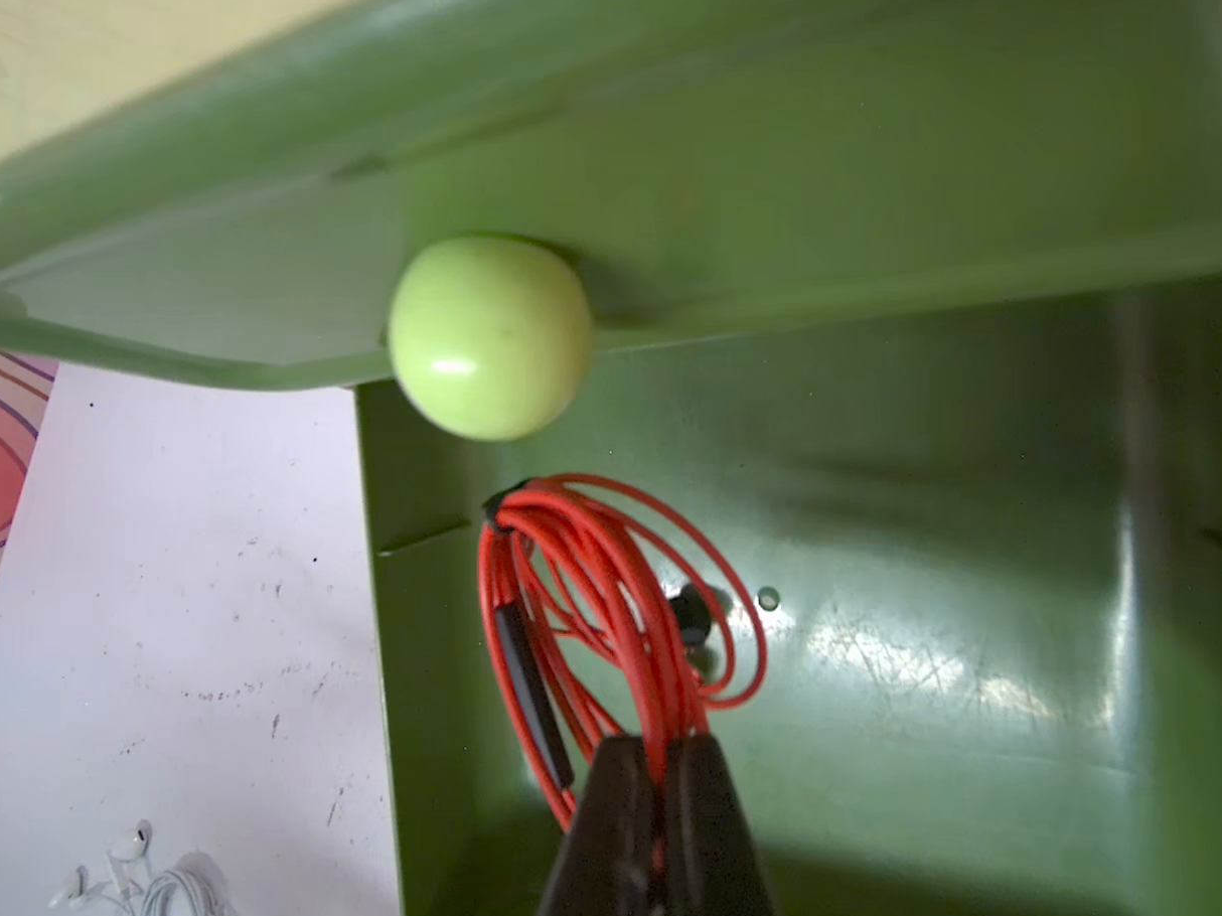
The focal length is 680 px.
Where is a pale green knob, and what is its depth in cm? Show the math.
Position in the image: (493, 309)
Edge pixels: (387, 338), (592, 338)
Size in the image = 592 - 387 = 205 px
Real size: about 2.2 cm
Distance from the camera = focal length * real size / size in the image = 680 * 2.2 / 205 = 7.3 cm
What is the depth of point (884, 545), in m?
0.173
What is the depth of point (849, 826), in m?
0.177
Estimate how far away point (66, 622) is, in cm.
45.0
